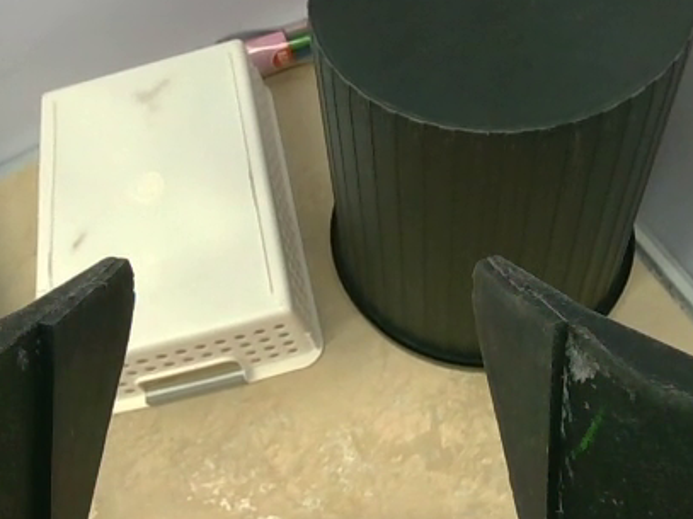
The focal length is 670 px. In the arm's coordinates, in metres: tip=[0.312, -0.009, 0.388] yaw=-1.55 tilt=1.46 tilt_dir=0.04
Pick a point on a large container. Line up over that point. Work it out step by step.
Large container: pixel (503, 9)
Spot straight below the gripper: (411, 509)
Gap right in the picture ≈ 0.076 m
Gap up in the picture ≈ 0.175 m
Picture right, in the arm's axes = (cos(yaw), sin(yaw)) = (cos(-1.55), sin(-1.55)) = (0.021, -1.000)
Picture up, in the arm's axes = (-sin(yaw), cos(yaw)) = (1.000, 0.021)
Move = gap right × picture right + gap up × picture up = 0.076 × (0.021, -1.000) + 0.175 × (1.000, 0.021) = (0.177, -0.072) m
New position = tip + move = (0.312, -0.009) + (0.177, -0.072) = (0.489, -0.081) m
Length of the move = √(0.177² + (-0.072)²) = 0.191 m
Lined up before moving (within 0.02 m)? 0.191 ≥ 0.02, so no
